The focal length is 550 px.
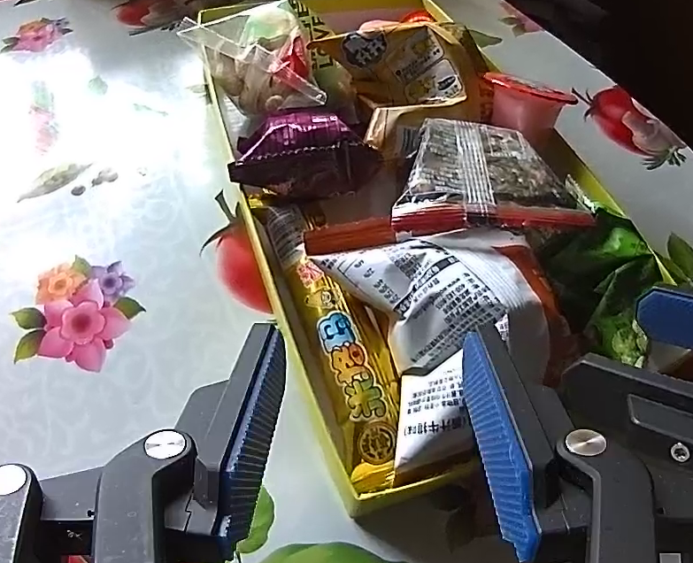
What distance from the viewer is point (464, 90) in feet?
0.765

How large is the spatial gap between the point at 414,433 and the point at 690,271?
0.640 ft

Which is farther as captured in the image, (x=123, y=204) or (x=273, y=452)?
(x=123, y=204)

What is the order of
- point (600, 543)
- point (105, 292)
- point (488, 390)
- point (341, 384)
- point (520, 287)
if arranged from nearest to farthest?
1. point (600, 543)
2. point (488, 390)
3. point (520, 287)
4. point (341, 384)
5. point (105, 292)

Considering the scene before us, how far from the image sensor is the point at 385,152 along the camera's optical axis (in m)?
0.227

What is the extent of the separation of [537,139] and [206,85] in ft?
0.627

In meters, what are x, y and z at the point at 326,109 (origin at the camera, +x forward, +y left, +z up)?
(0.235, 0.009, 0.077)

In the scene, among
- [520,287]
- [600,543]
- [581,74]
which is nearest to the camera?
[600,543]

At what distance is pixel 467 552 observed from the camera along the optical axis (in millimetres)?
170

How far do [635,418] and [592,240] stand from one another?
0.300 feet

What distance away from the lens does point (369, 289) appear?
0.577 ft

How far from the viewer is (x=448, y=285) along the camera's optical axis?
0.162 metres

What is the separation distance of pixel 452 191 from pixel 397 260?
3.1cm

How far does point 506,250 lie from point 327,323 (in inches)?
2.60

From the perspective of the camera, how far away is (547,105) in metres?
0.231

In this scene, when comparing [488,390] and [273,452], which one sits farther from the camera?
[273,452]

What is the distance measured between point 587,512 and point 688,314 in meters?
0.104

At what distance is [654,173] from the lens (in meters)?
0.292

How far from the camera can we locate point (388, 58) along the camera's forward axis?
0.800 ft

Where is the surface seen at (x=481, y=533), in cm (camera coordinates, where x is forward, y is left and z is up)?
(17.4, -4.6, -9.0)

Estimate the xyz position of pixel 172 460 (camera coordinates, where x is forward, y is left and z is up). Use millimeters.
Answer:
(78, 27, -28)

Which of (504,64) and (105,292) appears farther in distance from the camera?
(504,64)

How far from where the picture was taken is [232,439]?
0.085 m
